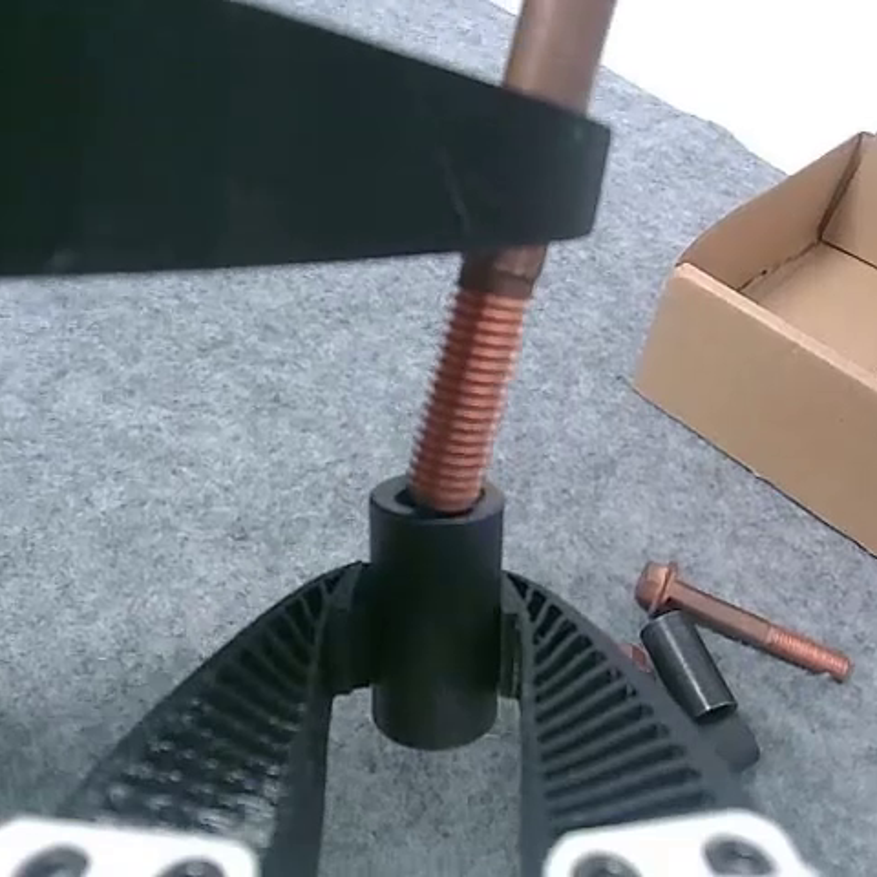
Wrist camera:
Q1. Let me know the depth of the black sleeve located at [433, 614].
[1] 72.7 cm [2] 39.4 cm [3] 21.4 cm [4] 11.6 cm
A1. 4

Q2. distance camera the cardboard box located at [830, 441]
[1] 30.8 cm [2] 15.1 cm
A2. 1

Q3. the black sleeve located at [433, 614] how wide
I need it in cm.
A3. 2.2 cm

Q4. Estimate the distance between the camera and the loose bolt located at [740, 625].
[1] 28.3 cm [2] 13.9 cm [3] 57.7 cm
A4. 1

